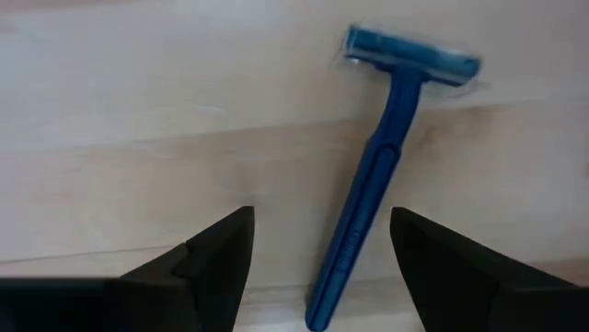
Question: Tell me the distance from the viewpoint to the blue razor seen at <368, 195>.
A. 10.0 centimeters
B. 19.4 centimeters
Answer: A. 10.0 centimeters

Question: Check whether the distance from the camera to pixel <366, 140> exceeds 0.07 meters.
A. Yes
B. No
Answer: A. Yes

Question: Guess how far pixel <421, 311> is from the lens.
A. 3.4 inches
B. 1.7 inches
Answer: A. 3.4 inches

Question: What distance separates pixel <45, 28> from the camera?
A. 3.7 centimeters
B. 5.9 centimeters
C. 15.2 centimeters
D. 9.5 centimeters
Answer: D. 9.5 centimeters

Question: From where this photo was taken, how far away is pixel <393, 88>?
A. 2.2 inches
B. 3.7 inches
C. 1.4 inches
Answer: B. 3.7 inches

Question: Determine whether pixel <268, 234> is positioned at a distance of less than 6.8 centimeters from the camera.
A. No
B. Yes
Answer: A. No

